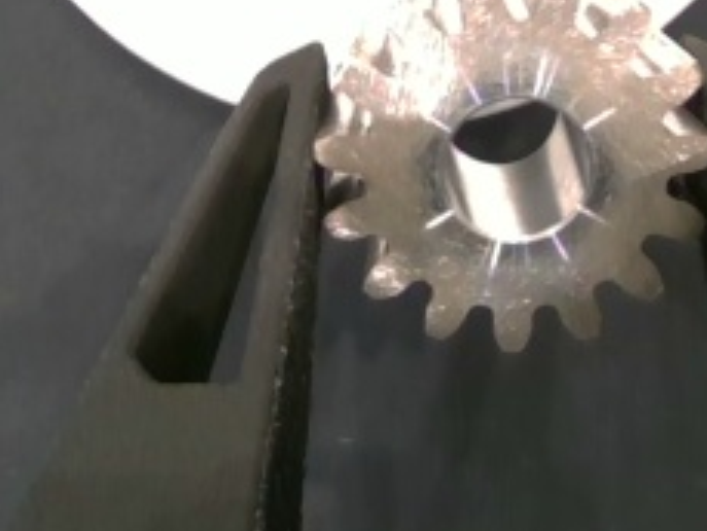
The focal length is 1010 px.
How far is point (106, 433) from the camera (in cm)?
7.1
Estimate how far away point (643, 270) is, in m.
0.107
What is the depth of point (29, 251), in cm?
18.1
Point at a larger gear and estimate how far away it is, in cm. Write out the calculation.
Location: (526, 54)
Endpoints: (373, 250), (682, 49)
Apparent size = √((682 − 373)² + (250 − 49)²) = 369 px
Physical size ≈ 3.8 cm
Depth = focal length × physical size ÷ apparent size = 1010 × 3.8 ÷ 369 = 10.4 cm
